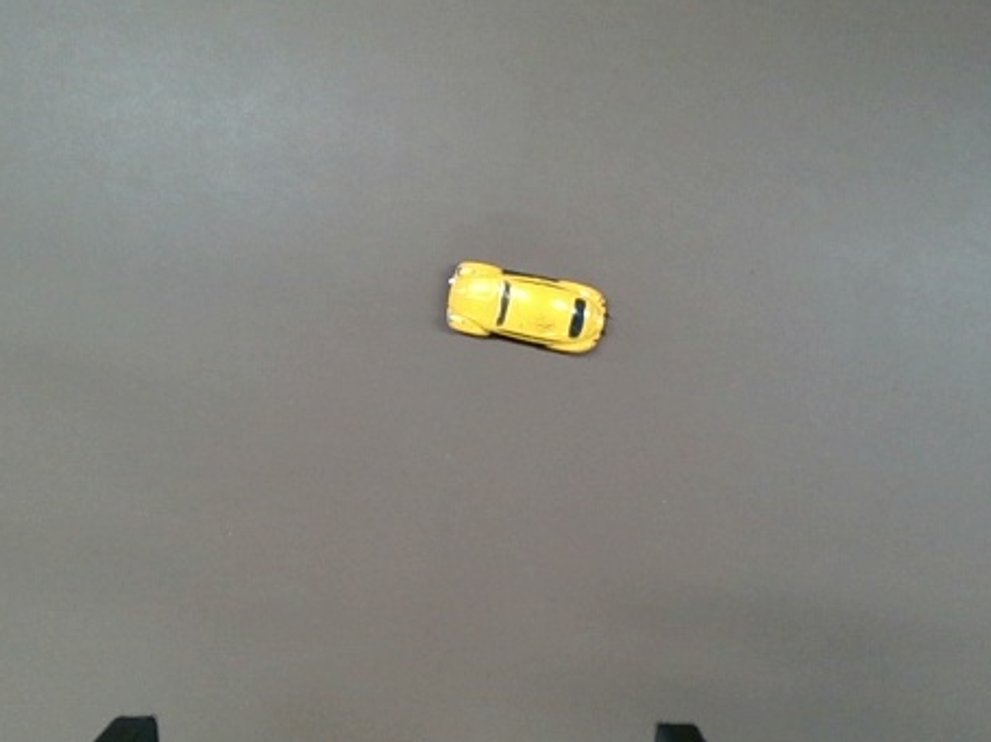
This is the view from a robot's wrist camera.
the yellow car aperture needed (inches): 1.7
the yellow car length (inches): 4.2
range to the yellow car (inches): 22.0
